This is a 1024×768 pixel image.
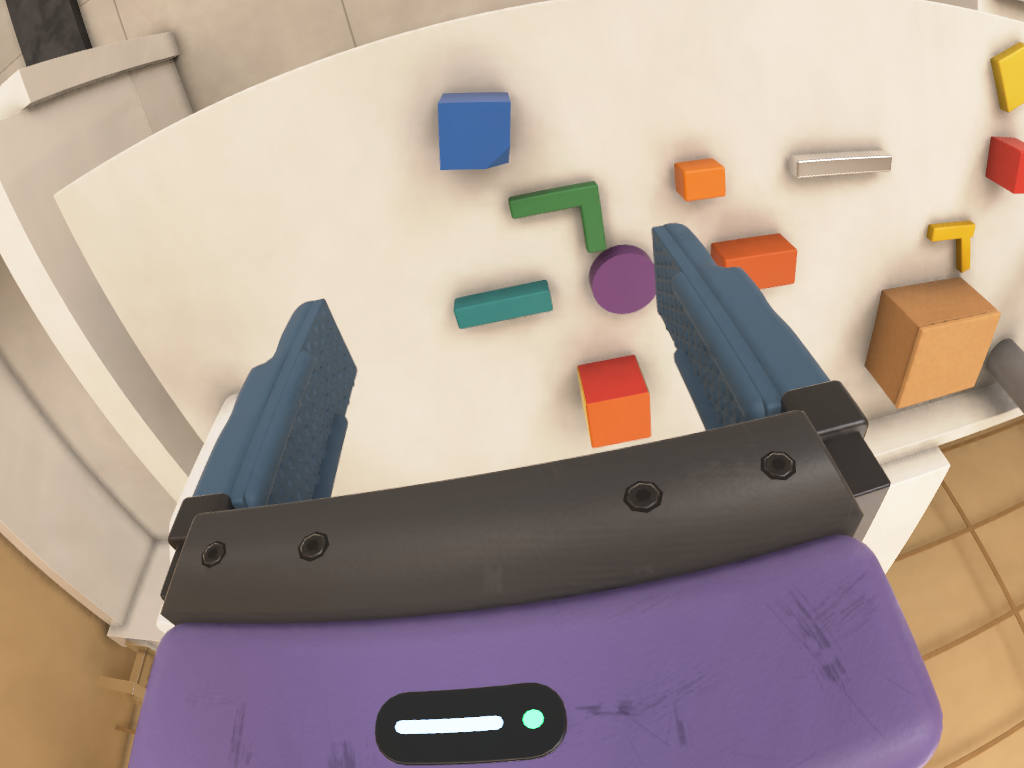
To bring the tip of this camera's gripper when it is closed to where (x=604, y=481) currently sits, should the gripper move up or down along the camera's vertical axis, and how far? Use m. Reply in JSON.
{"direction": "down", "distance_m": 0.036}

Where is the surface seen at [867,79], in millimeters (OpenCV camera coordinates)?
(256, -219, 277)

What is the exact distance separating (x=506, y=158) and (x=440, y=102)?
0.052 m

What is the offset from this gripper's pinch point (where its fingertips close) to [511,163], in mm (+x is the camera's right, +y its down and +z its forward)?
(5, -119, 173)

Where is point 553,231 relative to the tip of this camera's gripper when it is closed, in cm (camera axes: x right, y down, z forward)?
(3.4, -8.2, 20.5)

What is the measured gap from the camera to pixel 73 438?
1223 mm

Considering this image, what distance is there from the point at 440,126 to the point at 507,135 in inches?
1.49

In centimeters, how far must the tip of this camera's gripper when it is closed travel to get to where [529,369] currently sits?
28.3

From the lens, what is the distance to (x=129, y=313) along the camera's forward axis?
0.372 m

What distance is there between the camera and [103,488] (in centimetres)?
135.7

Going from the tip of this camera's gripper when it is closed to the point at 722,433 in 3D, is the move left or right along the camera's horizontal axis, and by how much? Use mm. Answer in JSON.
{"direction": "right", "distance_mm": 33}

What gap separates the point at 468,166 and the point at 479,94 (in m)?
0.049

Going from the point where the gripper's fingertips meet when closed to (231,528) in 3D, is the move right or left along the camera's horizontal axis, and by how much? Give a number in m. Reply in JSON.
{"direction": "left", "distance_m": 0.037}

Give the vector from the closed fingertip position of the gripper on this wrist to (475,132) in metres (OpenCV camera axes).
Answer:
(-0.015, -0.116, 0.122)

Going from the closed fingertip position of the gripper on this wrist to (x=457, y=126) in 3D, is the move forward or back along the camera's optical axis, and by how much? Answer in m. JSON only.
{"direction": "forward", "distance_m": 0.119}

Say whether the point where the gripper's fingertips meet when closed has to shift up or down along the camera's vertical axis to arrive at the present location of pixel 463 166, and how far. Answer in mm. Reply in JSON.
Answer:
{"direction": "up", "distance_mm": 101}

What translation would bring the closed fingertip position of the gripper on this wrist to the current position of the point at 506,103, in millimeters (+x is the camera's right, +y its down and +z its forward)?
(2, -130, 112)

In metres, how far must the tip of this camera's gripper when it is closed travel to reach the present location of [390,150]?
0.218

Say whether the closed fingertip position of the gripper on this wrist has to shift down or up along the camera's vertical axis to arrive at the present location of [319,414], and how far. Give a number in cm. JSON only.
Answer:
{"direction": "down", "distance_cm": 3.2}

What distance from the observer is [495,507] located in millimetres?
65
